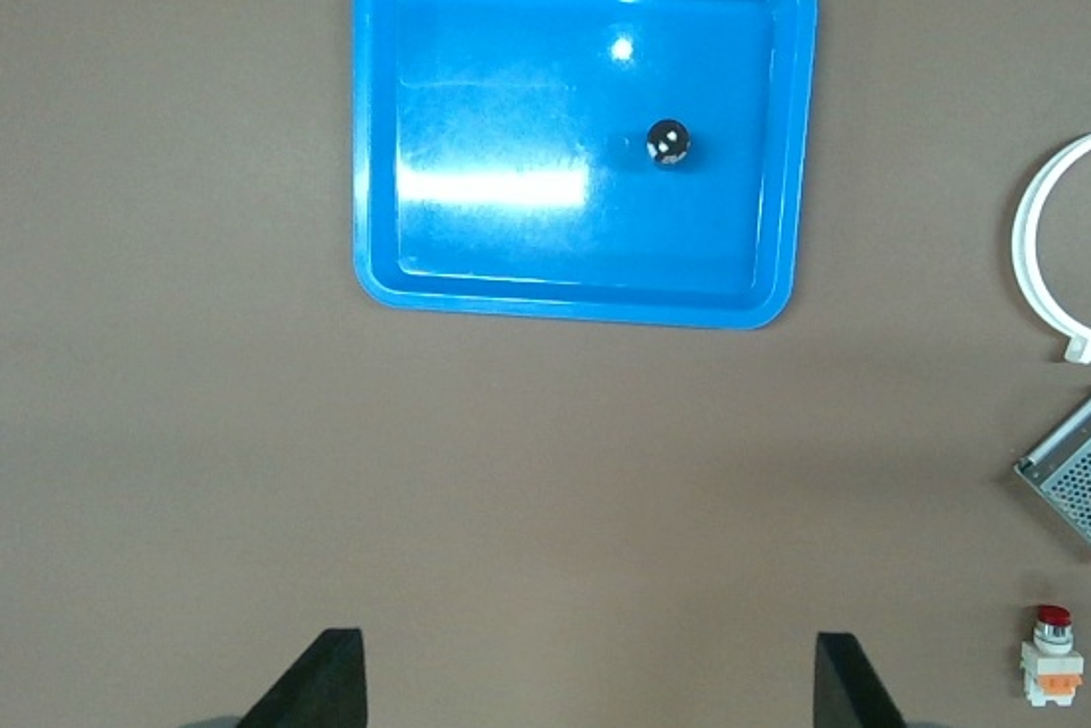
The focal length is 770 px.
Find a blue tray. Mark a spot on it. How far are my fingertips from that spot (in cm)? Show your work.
Where the fingertips would meet: pixel (589, 674), depth ≈ 16.4 cm
Blue tray: pixel (519, 66), depth ≈ 57.6 cm
Ahead = object depth - fingertip depth = 57.6 - 16.4 = 41.2 cm
Right of the fingertips ≈ -7.9 cm
Down from the fingertips ≈ -30.4 cm
Total distance = √(ahead² + right² + down²) = √(41.2² + (-7.9)² + (-30.4)²) = 51.8 cm
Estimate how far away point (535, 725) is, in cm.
67.2
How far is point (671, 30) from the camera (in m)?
0.57
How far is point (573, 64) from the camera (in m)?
0.57
